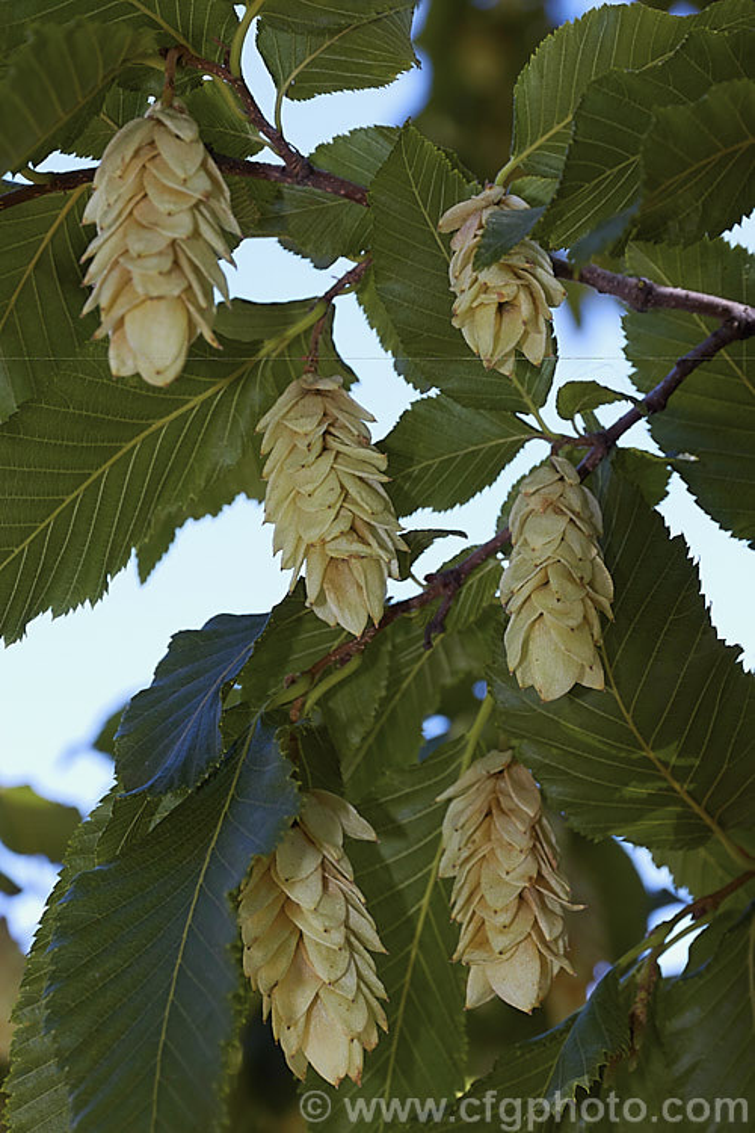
I'd like the distance from the camera to the surface at (171, 928). Reply in plain English.
Answer: Estimated at 28.2 centimetres.
What depth would a depth sensor at the camera report for the green leaf located at (428, 281)? Reply in plain English.
Answer: I'd estimate 31.9 centimetres.
For this image, determine the depth of the surface at (144, 950). Reply in plain English.
Answer: 28.4 centimetres from the camera.
What is the true 3D distance from the green leaf located at (428, 281) to the surface at (613, 747)? Reply in plain English.
Answer: They're about 8.4 centimetres apart.
Measure how far the surface at (171, 928) and the surface at (218, 455) are from each other. Reply in plain English.
Answer: Estimated: 9.4 centimetres.
